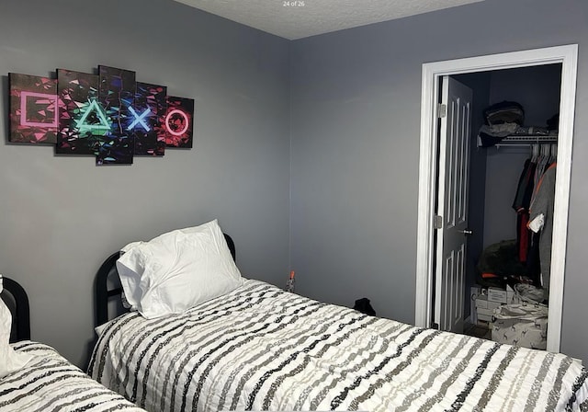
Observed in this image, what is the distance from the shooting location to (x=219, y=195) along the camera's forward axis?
10.3ft

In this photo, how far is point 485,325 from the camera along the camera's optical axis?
4.07 meters

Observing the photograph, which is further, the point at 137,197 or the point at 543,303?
the point at 543,303

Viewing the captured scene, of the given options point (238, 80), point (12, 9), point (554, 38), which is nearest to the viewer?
point (12, 9)

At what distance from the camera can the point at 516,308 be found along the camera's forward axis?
3299 mm

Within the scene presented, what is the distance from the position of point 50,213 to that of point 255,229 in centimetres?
155

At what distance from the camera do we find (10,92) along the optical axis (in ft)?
6.68

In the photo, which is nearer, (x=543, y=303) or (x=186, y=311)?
(x=186, y=311)

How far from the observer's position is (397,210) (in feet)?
10.5

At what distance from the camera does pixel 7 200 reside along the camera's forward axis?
209 cm

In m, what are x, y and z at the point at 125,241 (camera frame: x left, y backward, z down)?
(0.97, -2.57, 0.20)

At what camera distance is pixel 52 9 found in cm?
219

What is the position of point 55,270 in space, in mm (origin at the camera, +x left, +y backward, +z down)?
(1216, -2271, 330)

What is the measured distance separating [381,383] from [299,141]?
2.35 meters

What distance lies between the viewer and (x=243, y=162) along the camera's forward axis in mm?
3312

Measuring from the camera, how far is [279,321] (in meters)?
2.32

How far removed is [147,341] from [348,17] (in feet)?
7.91

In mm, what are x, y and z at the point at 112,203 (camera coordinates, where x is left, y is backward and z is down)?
(1018, -2498, -13)

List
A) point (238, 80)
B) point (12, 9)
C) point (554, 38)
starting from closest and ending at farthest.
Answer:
point (12, 9) < point (554, 38) < point (238, 80)

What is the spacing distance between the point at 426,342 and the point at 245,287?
117 cm

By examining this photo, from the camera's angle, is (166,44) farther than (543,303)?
No

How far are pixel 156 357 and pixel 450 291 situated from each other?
2341 millimetres

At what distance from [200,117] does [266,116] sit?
0.67 meters
